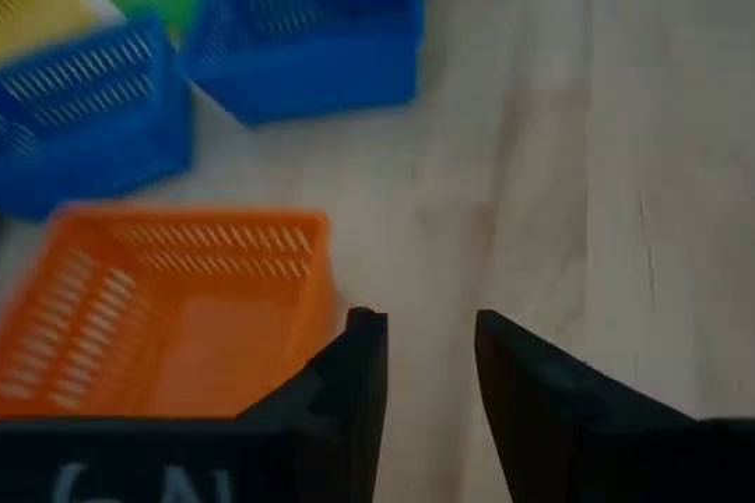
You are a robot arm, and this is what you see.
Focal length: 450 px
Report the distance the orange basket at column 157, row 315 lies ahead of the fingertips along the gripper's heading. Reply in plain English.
Around 5.2 inches forward.
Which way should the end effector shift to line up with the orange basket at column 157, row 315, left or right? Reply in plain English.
It's left for the orange basket at column 157, row 315.
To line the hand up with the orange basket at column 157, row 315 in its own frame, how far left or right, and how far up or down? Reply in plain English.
Move the gripper 5.8 inches left and 2.5 inches down.
